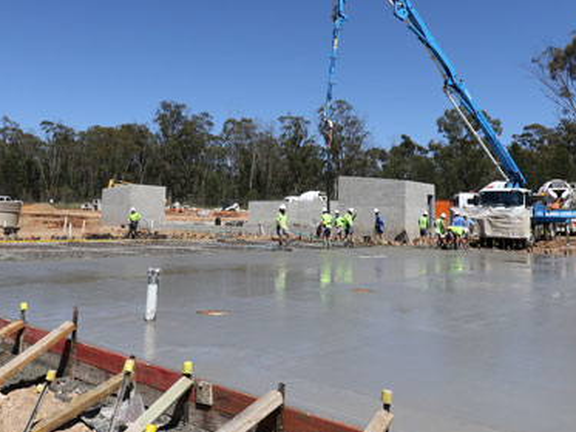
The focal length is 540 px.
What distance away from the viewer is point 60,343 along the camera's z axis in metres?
5.09

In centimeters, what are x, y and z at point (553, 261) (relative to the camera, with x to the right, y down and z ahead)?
(844, 143, 1736)

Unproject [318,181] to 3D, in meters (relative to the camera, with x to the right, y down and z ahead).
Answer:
(4.05, -4.68, 71.31)

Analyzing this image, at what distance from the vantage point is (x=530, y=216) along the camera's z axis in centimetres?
2281

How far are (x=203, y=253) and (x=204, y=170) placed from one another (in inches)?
2408

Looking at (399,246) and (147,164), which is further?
(147,164)

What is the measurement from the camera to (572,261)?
17.5 meters

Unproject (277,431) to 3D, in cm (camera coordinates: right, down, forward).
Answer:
(-7, 137, 349)

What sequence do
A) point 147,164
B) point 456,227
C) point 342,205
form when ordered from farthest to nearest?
point 147,164 > point 342,205 > point 456,227

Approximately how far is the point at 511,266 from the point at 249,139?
207 ft

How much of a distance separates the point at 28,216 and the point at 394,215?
27.9 metres

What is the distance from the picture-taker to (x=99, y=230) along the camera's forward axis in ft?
97.6

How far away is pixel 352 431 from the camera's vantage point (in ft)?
10.3

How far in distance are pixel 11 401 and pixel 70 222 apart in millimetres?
33385

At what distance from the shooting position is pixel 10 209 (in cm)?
3081

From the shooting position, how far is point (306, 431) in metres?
3.38

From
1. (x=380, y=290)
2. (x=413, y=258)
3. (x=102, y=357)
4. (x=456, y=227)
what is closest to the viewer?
(x=102, y=357)

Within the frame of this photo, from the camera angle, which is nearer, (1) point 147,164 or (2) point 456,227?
(2) point 456,227

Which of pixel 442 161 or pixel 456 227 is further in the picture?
pixel 442 161

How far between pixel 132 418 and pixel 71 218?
36.4 m

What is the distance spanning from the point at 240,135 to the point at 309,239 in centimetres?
5377

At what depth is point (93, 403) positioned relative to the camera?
3990 millimetres

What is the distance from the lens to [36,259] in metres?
13.2
